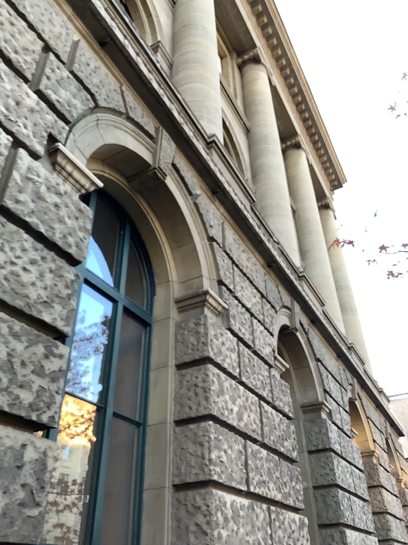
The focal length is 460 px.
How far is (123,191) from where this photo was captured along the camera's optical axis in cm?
450

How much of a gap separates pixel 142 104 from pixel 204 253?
1.63 meters

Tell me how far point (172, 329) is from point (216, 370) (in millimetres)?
578

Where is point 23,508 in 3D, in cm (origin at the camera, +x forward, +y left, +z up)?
(200, 79, -106)

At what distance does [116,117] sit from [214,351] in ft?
7.68

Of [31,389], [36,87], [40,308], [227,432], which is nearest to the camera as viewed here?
[31,389]

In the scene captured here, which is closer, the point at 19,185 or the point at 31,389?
the point at 31,389

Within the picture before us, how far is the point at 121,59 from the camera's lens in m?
4.16

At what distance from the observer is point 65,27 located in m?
3.61

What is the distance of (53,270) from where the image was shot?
261 cm

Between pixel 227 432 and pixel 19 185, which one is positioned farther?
pixel 227 432

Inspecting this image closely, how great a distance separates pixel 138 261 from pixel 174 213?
64 cm

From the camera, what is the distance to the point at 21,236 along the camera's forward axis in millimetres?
2471

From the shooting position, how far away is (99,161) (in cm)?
412

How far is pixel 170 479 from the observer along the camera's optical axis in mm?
3646

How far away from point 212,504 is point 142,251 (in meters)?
2.47

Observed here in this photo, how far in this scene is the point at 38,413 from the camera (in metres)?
2.23

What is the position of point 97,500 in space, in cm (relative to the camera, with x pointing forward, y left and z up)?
(319, 74, -163)

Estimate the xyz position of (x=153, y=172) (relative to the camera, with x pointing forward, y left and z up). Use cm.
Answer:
(452, 50, 94)

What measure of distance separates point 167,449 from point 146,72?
3510mm

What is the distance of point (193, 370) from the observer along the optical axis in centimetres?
409

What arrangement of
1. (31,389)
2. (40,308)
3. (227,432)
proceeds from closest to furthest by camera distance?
(31,389) → (40,308) → (227,432)

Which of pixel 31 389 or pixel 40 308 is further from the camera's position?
pixel 40 308
